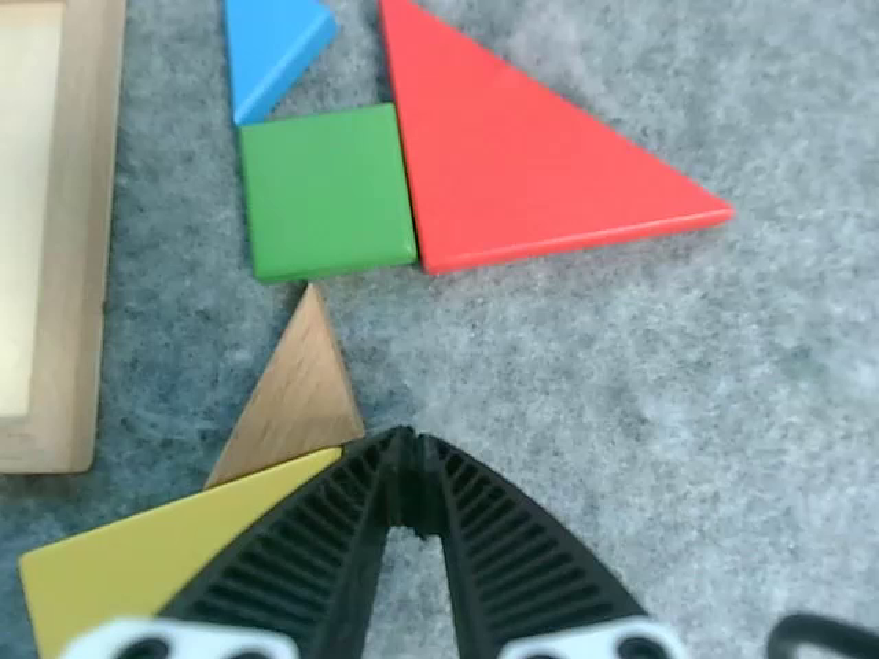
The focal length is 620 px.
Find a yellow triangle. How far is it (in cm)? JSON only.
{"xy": [124, 569], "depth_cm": 11.5}
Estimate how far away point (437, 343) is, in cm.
14.0
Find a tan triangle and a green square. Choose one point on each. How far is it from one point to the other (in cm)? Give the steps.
Tan triangle: pixel (300, 411), depth ≈ 12.9 cm
Green square: pixel (324, 175), depth ≈ 13.7 cm
Offset across the image ≈ 5.1 cm
Depth offset = 13.7 − 12.9 = 0.8 cm
Straight-line distance = √(offset across the image² + depth offset²) = √(5.1² + 0.8²) = 5.2 cm
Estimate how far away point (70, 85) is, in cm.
14.2
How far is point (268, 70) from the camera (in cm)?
14.1
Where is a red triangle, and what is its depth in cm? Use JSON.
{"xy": [517, 177], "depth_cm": 13.6}
